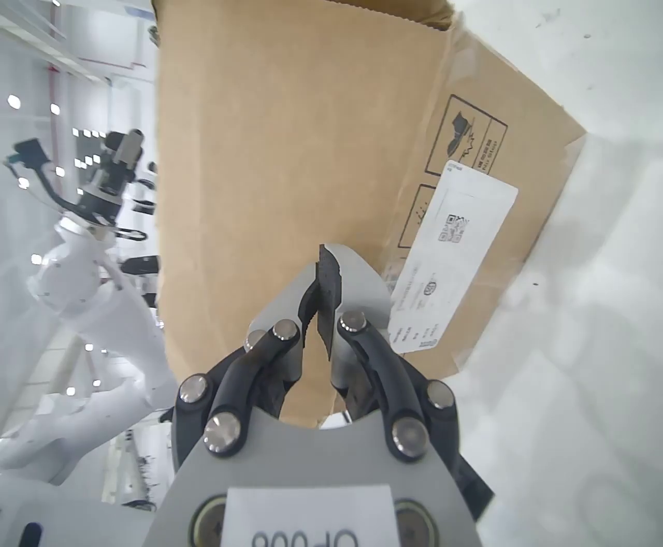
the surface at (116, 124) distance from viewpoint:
598.1 cm
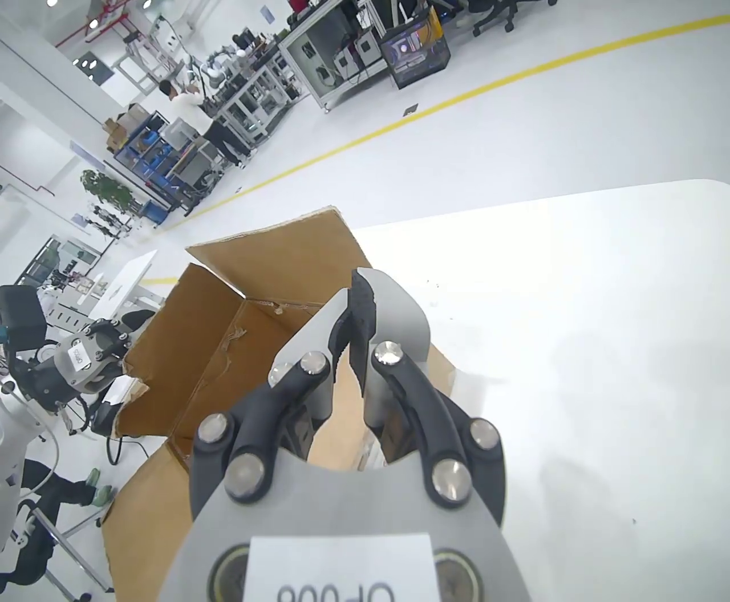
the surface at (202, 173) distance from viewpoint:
503.1 cm
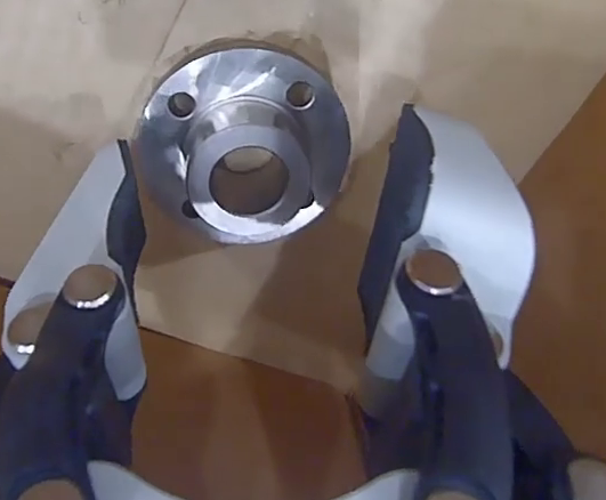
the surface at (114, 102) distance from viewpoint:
14.5 cm
